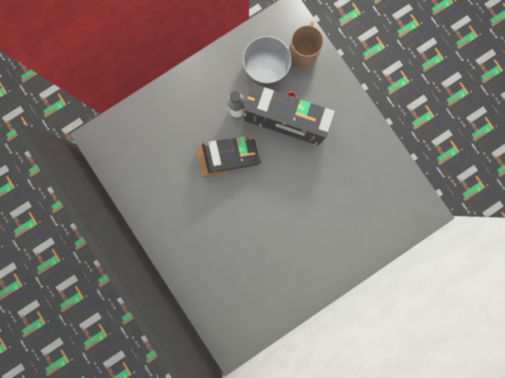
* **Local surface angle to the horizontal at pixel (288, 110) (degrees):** 0°
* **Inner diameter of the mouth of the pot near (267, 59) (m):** 0.139 m
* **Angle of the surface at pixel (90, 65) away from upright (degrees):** 0°
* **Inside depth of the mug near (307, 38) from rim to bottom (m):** 0.077 m
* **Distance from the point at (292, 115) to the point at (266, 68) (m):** 0.221 m
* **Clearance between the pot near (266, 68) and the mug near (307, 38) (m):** 0.008 m
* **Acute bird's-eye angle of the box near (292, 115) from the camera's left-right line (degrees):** 19°
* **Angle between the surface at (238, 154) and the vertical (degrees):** 67°
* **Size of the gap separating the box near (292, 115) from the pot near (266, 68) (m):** 0.030 m
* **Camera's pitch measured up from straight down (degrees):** 4°
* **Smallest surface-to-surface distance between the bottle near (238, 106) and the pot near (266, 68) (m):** 0.067 m
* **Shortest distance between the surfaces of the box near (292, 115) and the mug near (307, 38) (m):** 0.135 m
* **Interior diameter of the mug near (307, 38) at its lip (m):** 0.090 m
